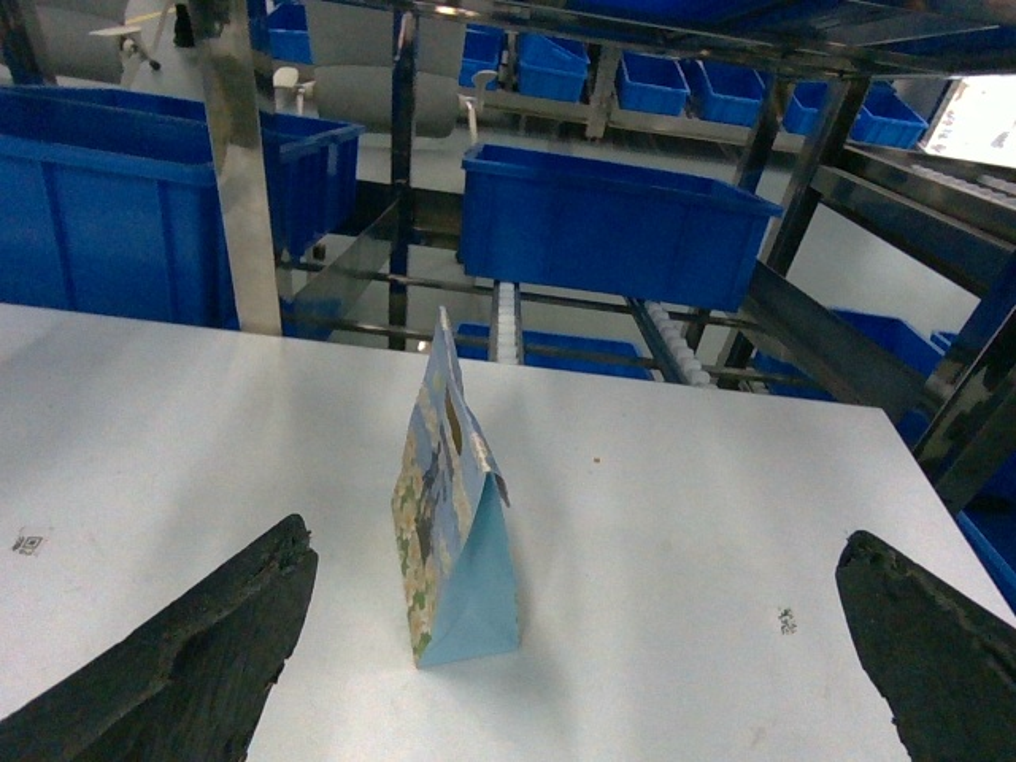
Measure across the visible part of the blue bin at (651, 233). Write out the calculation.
Actual span ≈ 44.2 cm
Edge pixels: (463, 207), (757, 249)
Span in the image = sqrt((757 - 463)^2 + (249 - 207)^2) = 297 px
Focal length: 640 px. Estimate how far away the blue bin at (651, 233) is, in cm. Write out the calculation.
Depth = focal length * actual span / span in the image = 640 * 44.2 / 297 = 95.2 cm
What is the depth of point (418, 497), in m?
0.38
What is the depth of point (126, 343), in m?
0.53
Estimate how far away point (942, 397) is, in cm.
62.6
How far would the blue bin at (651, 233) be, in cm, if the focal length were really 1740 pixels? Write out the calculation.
Depth = focal length * actual span / span in the image = 1740 * 44.2 / 297 = 258.9 cm
